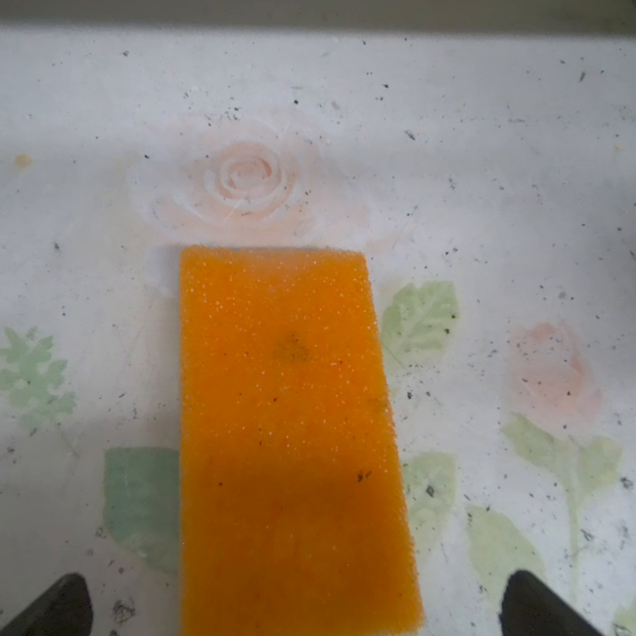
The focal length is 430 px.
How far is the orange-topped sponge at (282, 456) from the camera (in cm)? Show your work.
Real size ≈ 6.6 cm
Edges: (181, 456), (398, 456)
Size in pixels = 398 - 181 = 217 px
Depth = focal length * real size / size in pixels = 430 * 6.6 / 217 = 13.1 cm
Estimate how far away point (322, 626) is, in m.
0.116
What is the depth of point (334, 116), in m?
0.206
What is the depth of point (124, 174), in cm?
17.3
